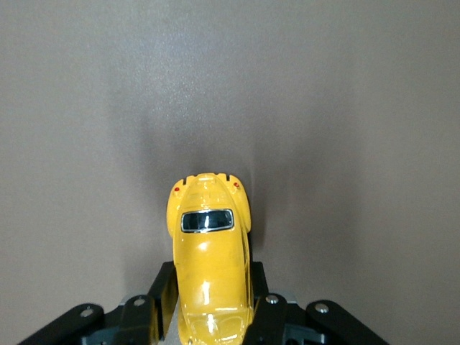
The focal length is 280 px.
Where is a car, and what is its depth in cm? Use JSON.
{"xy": [208, 213], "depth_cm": 13.8}
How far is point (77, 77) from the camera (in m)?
0.159
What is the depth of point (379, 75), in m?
0.166
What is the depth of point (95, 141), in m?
0.164
